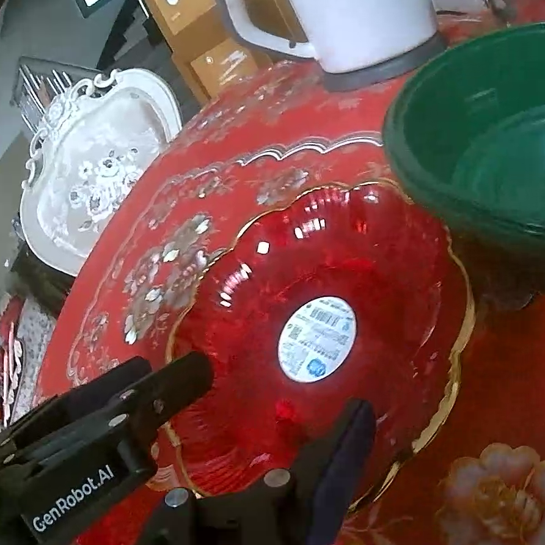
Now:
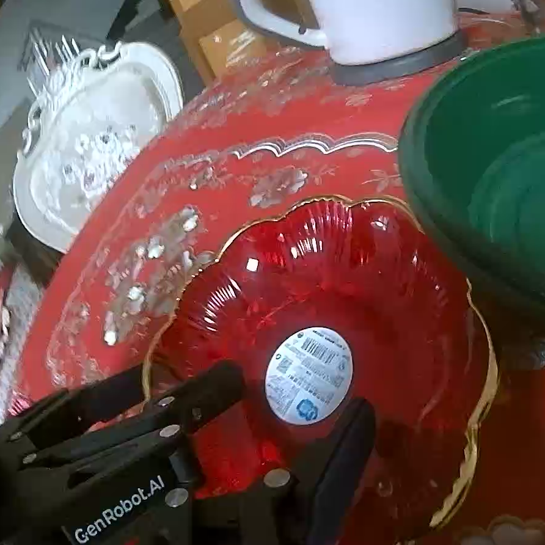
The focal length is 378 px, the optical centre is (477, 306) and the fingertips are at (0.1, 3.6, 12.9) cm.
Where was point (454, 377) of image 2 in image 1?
[440, 322]
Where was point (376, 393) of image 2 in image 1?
[376, 346]
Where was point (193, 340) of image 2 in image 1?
[212, 322]
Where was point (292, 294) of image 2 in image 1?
[300, 272]
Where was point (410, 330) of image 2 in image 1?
[403, 289]
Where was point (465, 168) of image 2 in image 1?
[447, 151]
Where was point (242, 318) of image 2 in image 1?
[255, 298]
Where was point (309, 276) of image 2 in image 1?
[314, 254]
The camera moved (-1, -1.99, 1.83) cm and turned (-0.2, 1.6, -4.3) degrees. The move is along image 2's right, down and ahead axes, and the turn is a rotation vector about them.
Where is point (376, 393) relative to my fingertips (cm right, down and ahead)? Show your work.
In image 1: (376, 346)
Lens distortion: small
With the camera's turn undone = (376, 346) rotated by (0.2, -1.6, 4.3) degrees = (362, 337)
Disparity in y = 337 − 393 = -56 px
Pixels from centre = 337 − 306 = 31 px
Depth = (focal length × move down − pixels from centre × move ahead) / disparity = (378 × (-1.99) − 31 × 1.83) / (-56) = (-752.22 − 56.73) / (-56) = -808.95 / (-56) = 14.4 cm
Right of the camera ≈ -4.0 cm
Down from the camera ≈ 3.4 cm
Offset = (right, down, depth) − fingertips = (-4.0, 3.4, 14.4) − (0.1, 3.6, 12.9) = (-4.1, -0.2, 1.5) cm
Would closing now pinch that exact spot? maybe
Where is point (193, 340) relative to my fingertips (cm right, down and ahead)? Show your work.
In image 1: (212, 322)
Lens distortion: too large to triangulate
Estimated depth ≈ 14.3 cm
Right of the camera ≈ -13.6 cm
Down from the camera ≈ 1.6 cm
Offset = (right, down, depth) − fingertips = (-13.6, 1.6, 14.3) − (0.1, 3.6, 12.9) = (-13.7, -2.0, 1.4) cm
Would closing now pinch that exact spot? no
